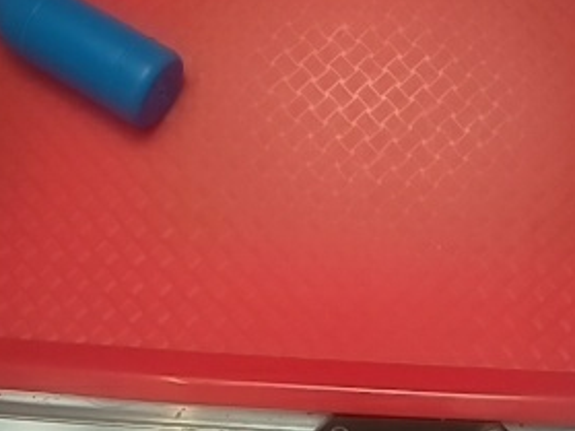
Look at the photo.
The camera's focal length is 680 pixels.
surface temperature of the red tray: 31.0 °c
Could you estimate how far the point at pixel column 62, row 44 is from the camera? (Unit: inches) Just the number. 11.0
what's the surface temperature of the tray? the tray's surface temperature is 31.0 °c.
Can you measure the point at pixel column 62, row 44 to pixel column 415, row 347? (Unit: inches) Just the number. 7.6
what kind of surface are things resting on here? a red tray with a woven-look texture
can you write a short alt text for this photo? blue cylinder on a textured red tray
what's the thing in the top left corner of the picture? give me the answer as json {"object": "blue cylindrical object"}
